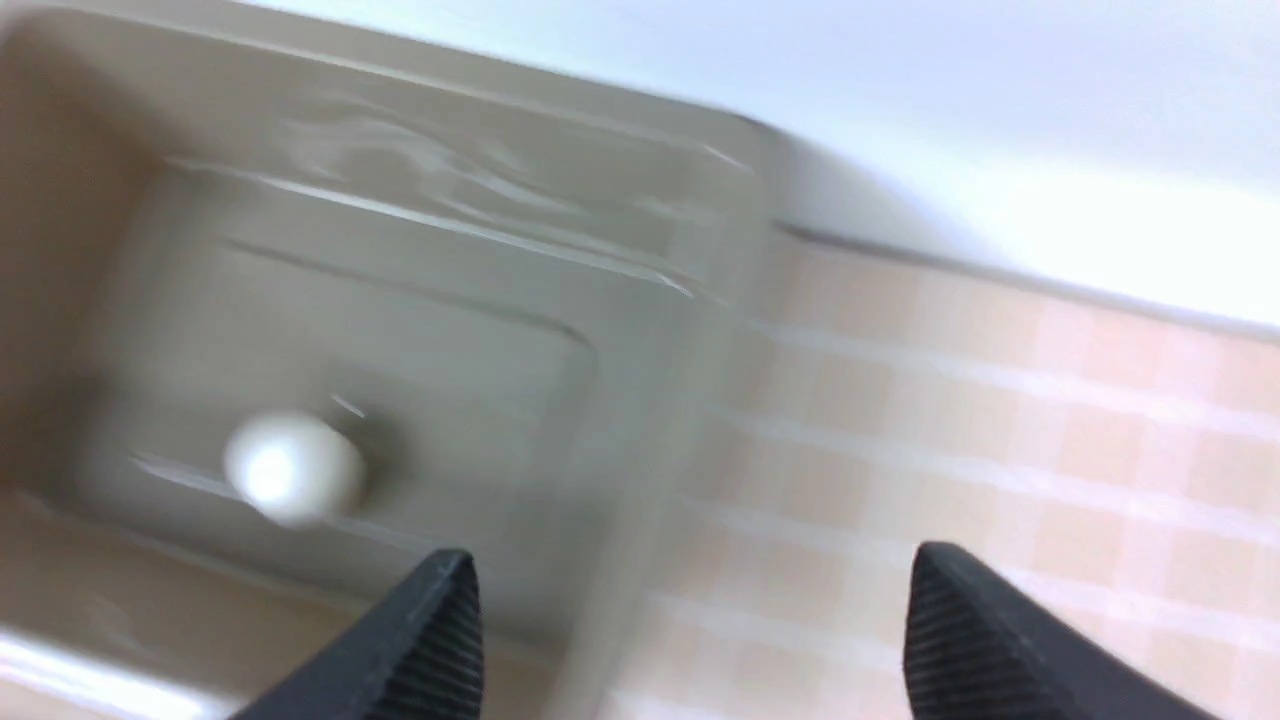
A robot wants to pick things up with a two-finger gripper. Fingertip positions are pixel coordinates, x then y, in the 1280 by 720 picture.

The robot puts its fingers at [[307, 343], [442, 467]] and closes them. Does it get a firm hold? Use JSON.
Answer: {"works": false, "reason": "slips"}

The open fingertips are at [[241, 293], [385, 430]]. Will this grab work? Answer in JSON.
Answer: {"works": false, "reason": "slips"}

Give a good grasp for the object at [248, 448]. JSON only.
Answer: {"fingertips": [[294, 549], [329, 397]]}

